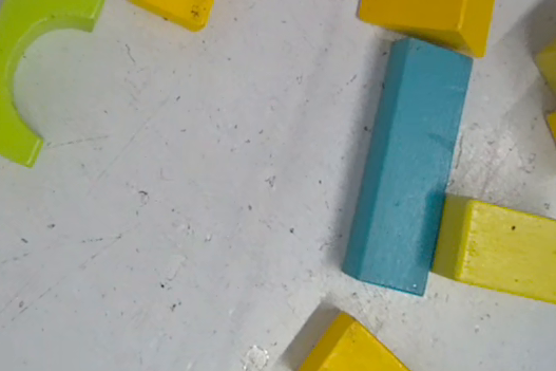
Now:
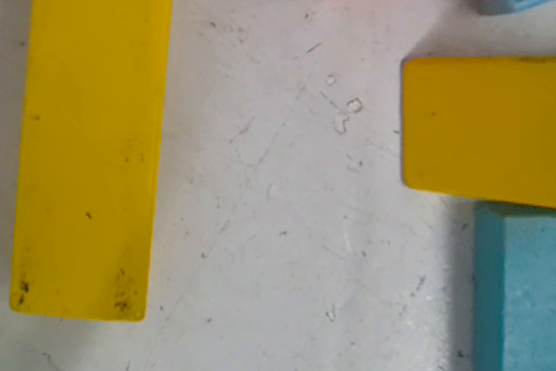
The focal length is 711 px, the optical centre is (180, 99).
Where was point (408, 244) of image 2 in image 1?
[351, 53]
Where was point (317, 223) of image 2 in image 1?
[303, 23]
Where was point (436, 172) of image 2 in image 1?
[377, 11]
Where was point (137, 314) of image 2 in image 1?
[199, 25]
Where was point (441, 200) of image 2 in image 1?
[375, 32]
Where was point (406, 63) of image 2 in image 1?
out of view
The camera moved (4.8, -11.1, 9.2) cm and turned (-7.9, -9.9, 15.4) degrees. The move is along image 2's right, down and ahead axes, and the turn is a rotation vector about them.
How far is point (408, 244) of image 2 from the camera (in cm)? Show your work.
Match in image 1: (351, 53)
Lens distortion: small, but non-square pixels can throw off triangulation
Depth by eye: about 17.0 cm
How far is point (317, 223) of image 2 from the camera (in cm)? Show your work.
Match in image 1: (303, 23)
Lens distortion: small, but non-square pixels can throw off triangulation
Depth by eye: about 16.9 cm
